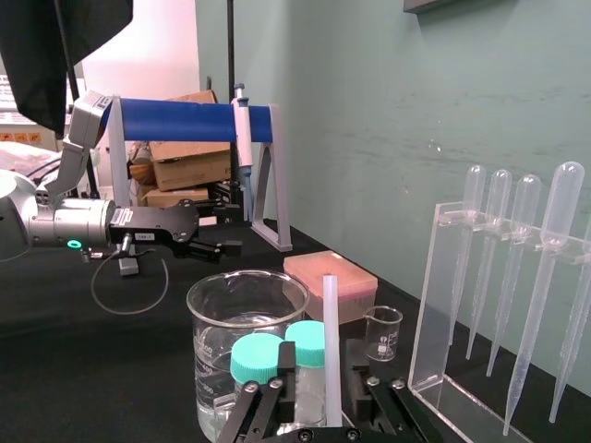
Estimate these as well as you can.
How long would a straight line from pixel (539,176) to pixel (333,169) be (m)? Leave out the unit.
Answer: 0.65
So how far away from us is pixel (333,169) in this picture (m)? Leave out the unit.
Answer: 1.18
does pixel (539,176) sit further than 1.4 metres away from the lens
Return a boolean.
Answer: false
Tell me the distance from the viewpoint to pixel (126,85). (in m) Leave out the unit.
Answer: 2.35
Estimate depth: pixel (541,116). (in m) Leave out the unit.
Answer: 0.60
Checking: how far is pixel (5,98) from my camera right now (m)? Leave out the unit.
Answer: 1.84
